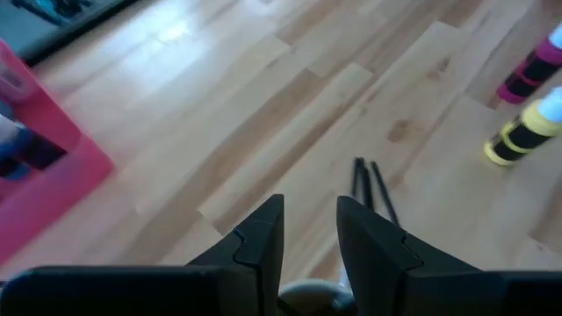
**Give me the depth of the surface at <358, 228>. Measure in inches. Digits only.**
3.1

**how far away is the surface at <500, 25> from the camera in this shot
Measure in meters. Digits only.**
0.399

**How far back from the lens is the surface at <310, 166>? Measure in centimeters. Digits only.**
32.1

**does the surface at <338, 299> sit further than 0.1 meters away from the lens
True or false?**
true

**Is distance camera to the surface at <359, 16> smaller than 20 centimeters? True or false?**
false

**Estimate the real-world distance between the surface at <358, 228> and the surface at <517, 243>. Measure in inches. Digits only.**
11.3

